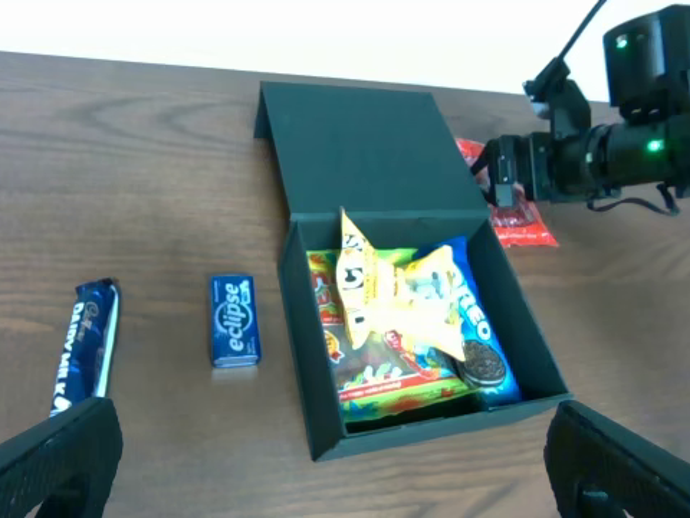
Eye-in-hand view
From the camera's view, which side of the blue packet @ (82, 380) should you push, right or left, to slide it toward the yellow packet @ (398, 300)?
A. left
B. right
A
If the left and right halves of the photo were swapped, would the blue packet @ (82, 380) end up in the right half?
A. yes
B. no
A
